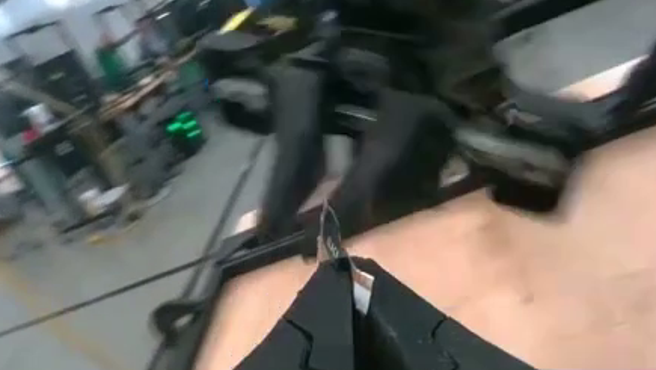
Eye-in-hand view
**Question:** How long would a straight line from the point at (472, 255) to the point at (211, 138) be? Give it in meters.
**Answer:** The distance is about 4.814 m.

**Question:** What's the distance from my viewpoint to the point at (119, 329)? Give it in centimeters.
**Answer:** Its depth is about 246.5 cm.

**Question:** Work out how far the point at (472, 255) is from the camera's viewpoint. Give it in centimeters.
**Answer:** About 46.7 cm from the camera.

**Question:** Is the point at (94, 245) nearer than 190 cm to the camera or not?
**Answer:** No.

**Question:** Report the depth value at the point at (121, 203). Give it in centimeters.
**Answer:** It's roughly 408.3 cm from the lens.

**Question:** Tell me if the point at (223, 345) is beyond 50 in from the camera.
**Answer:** No.

